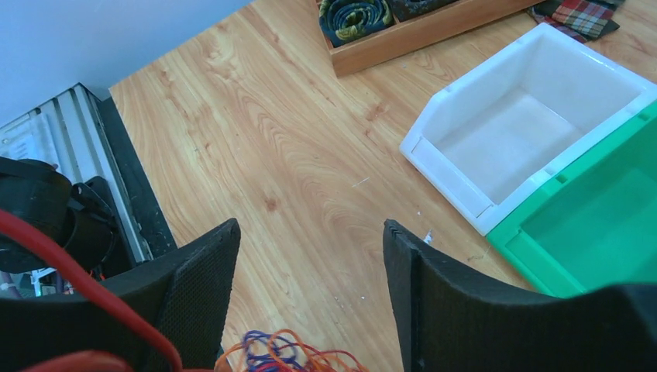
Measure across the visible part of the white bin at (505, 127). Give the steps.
Physical span ≈ 18.6 cm
Edges: (434, 185), (599, 54)
Span in the image = √((599 - 434)² + (185 - 54)²) = 211 px
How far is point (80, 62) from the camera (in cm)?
52.2
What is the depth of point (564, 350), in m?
0.042
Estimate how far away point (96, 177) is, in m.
0.436
